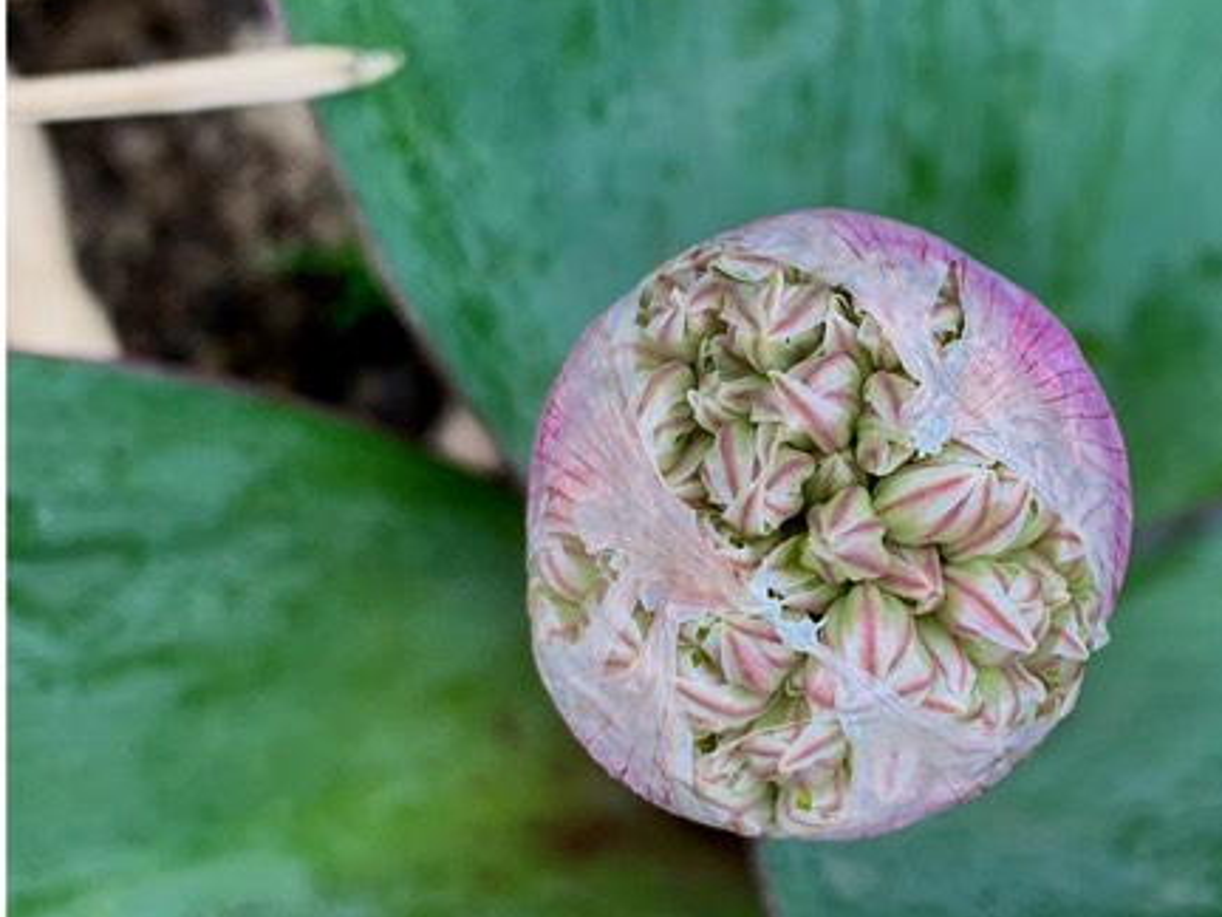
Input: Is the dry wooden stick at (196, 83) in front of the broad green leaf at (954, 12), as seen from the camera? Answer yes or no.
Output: no
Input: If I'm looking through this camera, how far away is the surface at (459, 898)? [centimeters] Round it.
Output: 27 centimeters.
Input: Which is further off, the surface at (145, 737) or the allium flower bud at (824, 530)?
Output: The surface at (145, 737) is the more distant one.
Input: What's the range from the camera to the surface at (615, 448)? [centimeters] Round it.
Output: That's 23 centimeters.
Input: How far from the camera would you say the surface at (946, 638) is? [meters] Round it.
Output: I'd estimate 0.23 meters.
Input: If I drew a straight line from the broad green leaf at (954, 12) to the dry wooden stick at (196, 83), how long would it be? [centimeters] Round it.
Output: The distance is about 9 centimeters.
